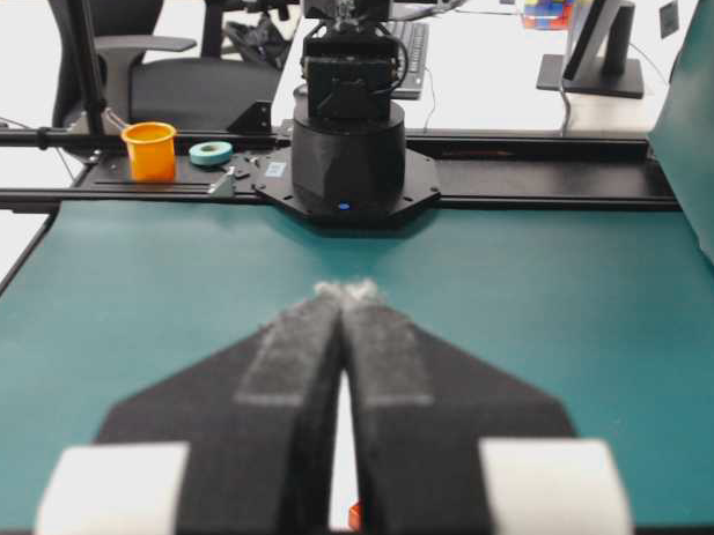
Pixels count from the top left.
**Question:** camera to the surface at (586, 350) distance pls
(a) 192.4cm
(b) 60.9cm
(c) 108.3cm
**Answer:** b

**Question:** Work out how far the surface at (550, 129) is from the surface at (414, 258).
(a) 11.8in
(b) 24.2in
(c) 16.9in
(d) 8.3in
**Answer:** c

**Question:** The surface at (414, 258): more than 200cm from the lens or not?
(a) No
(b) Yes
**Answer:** a

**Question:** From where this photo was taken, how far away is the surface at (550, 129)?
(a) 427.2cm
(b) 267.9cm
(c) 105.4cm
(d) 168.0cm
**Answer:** c

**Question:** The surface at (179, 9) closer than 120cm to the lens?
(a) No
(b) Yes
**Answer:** a

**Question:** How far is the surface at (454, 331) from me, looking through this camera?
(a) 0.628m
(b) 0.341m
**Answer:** a

